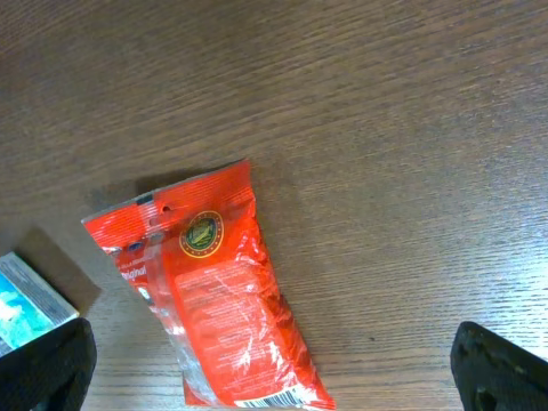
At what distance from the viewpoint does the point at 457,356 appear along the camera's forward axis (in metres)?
0.094

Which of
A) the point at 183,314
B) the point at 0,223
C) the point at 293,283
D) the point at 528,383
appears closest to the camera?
the point at 528,383

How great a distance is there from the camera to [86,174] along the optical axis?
10.05 inches

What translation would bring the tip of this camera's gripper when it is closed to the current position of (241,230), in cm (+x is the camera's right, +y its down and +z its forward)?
(-1.7, -2.1, 11.2)

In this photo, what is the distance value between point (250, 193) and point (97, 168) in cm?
11.4

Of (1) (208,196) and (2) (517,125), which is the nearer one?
(2) (517,125)

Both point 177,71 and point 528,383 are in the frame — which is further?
point 177,71

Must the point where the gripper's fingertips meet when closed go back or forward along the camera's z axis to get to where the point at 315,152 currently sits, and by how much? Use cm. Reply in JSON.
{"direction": "forward", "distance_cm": 11.3}

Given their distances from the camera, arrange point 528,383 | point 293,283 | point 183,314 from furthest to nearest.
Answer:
point 293,283 > point 183,314 > point 528,383

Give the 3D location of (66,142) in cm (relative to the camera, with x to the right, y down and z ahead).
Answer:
(-14.3, -4.4, 25.2)

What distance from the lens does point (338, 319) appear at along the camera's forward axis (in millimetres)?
233

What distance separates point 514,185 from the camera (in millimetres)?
185

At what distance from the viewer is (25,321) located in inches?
10.81

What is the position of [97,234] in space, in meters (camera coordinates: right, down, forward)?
(-0.113, 0.019, 0.235)

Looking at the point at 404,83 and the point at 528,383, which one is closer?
the point at 528,383

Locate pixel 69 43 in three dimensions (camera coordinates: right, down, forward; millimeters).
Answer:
(-130, -102, 231)

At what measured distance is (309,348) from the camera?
245mm

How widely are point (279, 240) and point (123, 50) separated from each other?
149 mm

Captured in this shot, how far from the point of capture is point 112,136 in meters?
0.241

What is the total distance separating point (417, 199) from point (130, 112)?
18.0 centimetres

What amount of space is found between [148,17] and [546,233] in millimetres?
245

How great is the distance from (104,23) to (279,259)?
0.586 ft

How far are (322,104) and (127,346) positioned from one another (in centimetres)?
23.7

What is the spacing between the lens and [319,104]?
0.656ft

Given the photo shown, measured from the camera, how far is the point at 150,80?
0.732 ft

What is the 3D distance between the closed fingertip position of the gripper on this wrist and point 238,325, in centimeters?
12.2

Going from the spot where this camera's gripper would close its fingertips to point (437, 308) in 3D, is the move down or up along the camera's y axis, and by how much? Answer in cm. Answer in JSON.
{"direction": "down", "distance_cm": 2.5}
